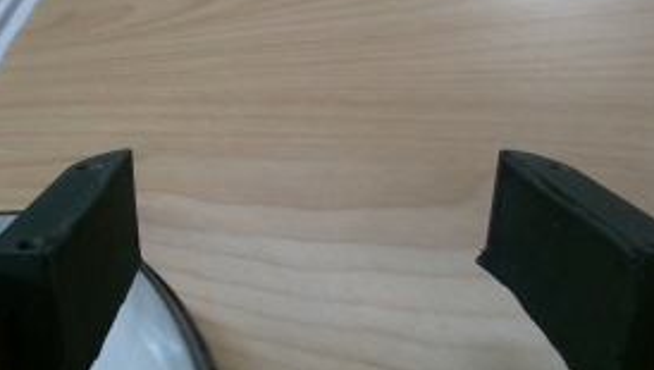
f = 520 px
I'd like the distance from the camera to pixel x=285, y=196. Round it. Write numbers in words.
Nineteen centimetres.

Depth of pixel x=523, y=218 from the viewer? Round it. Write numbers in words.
Nine centimetres.

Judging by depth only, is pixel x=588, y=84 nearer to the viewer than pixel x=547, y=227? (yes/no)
No.

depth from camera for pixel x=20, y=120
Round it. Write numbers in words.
Twenty-four centimetres.

